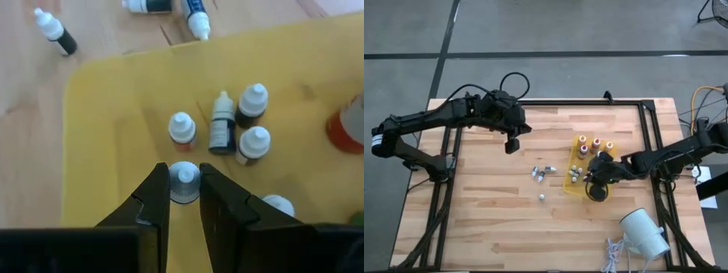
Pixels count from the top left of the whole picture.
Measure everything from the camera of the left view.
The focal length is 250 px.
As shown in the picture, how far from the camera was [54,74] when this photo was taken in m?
0.227

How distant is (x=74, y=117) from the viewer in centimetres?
15.1

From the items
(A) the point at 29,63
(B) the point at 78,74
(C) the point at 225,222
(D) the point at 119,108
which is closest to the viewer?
(C) the point at 225,222

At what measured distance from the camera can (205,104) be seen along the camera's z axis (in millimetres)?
204

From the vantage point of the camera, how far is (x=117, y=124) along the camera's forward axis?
0.205 meters

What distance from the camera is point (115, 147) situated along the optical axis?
0.652 feet

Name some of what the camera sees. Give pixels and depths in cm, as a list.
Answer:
- yellow tray (113, 114): 20.8 cm

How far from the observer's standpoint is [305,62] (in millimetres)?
208

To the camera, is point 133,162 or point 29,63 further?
point 29,63

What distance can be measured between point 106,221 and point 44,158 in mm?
172

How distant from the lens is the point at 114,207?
184 millimetres

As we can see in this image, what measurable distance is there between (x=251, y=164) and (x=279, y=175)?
0.020 metres

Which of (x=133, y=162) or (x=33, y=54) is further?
(x=33, y=54)

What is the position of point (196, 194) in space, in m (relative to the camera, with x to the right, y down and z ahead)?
(0.005, 0.023, 0.099)

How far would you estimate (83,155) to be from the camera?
0.199m

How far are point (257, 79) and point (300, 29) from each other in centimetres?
6.2

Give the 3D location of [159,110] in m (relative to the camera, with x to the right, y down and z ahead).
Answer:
(-0.019, -0.022, 0.206)

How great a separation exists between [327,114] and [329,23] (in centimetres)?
8.5
